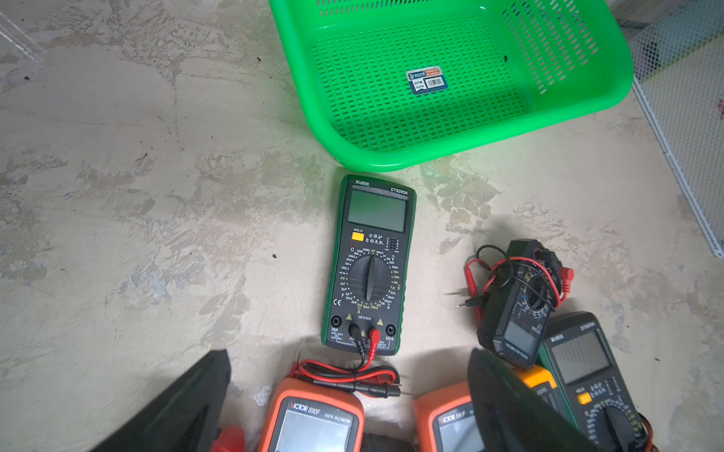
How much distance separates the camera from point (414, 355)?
26.9 cm

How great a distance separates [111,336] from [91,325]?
21 mm

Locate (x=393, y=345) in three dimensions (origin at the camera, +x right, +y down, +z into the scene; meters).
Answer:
(0.039, 0.114, 0.245)

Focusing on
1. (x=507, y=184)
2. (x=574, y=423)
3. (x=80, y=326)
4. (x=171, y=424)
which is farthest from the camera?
(x=507, y=184)

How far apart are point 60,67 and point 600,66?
23.60 inches

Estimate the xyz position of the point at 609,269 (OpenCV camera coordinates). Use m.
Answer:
(0.335, 0.061, 0.329)

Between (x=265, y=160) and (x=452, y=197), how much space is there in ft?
0.746

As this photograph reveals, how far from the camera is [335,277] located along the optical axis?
25.2 cm

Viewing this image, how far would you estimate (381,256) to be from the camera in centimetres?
26.2

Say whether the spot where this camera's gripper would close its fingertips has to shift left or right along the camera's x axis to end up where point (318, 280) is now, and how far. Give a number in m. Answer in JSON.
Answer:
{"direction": "left", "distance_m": 0.036}

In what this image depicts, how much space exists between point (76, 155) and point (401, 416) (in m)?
0.410

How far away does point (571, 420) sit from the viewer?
249mm

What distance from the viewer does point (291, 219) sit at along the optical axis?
0.910 ft

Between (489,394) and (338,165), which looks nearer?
(489,394)

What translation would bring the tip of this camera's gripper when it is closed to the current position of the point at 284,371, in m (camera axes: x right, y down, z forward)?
(-0.067, 0.087, 0.151)

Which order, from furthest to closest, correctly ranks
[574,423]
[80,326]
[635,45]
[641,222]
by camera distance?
[635,45]
[641,222]
[574,423]
[80,326]

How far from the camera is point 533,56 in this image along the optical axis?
0.352 meters

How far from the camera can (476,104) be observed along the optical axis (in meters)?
0.346

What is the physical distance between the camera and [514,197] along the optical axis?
329 mm

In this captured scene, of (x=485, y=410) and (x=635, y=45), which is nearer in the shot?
(x=485, y=410)

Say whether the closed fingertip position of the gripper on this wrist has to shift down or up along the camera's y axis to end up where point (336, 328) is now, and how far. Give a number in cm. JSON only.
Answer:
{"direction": "down", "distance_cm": 4.6}

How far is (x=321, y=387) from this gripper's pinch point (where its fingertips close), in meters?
0.157

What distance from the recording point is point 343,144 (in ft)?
0.679

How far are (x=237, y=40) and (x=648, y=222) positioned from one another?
600 millimetres

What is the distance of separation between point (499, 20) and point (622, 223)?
0.323 m

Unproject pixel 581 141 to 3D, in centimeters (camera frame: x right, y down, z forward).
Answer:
(33.4, -10.7, 36.8)
